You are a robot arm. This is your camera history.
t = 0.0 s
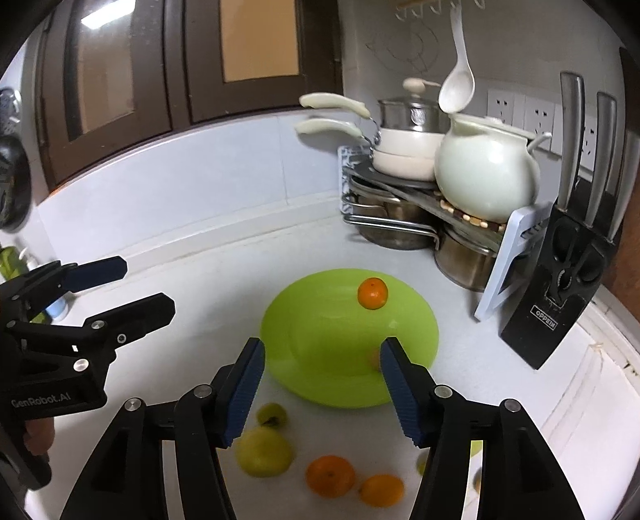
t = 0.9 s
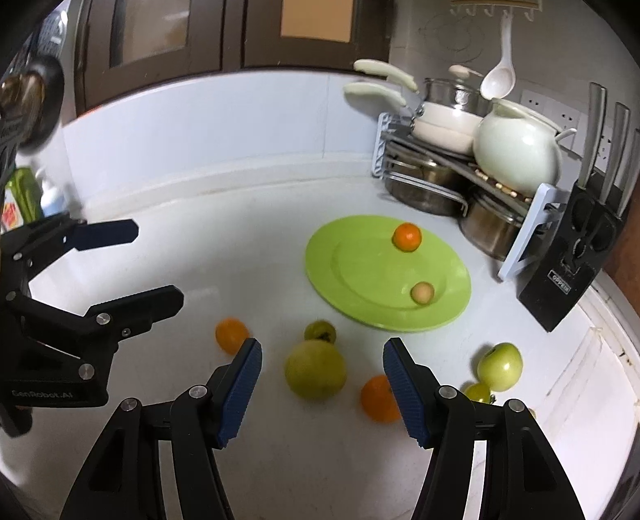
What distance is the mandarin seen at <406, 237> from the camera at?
33.6 cm.
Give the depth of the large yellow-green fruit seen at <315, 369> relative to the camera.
16.8 cm.
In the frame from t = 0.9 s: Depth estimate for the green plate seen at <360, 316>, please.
24.1 cm.
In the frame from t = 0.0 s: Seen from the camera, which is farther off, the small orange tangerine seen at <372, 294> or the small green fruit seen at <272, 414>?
The small orange tangerine.
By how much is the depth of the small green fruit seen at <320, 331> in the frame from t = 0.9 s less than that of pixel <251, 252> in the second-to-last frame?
27.0 cm.
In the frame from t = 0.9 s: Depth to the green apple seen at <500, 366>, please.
17.1 cm.
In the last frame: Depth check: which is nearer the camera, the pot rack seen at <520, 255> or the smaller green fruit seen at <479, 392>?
The smaller green fruit.
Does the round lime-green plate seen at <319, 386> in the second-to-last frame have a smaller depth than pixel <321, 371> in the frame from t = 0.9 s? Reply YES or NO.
NO.
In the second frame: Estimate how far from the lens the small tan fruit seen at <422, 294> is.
26.2 cm.
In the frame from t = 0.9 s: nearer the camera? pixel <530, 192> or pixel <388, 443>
Pixel <388, 443>.
